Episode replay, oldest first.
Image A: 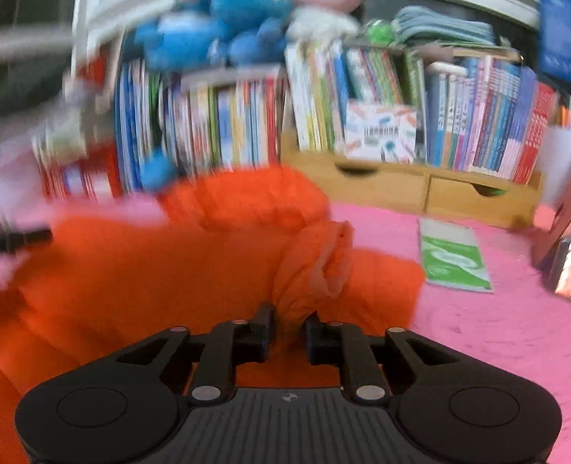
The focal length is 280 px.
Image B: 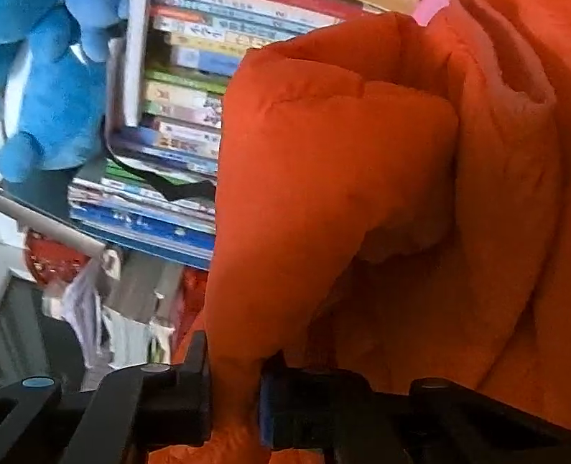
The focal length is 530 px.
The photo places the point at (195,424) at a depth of 9.1 centimetres.
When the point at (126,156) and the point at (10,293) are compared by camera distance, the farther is the point at (10,293).
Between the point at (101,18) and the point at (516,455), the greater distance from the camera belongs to the point at (101,18).
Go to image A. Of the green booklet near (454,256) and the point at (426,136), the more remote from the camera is the point at (426,136).
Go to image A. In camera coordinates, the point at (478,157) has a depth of 40.4 centimetres.
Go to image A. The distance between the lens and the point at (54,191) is 59.2 centimetres.
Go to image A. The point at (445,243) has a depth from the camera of 35.1 centimetres.
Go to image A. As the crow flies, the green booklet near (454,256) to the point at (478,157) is 22.4 centimetres.
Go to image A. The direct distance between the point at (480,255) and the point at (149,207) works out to 57.6 centimetres.
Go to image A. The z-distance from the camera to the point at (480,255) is 32.4 centimetres.
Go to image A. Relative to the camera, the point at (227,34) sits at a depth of 42.6 centimetres.
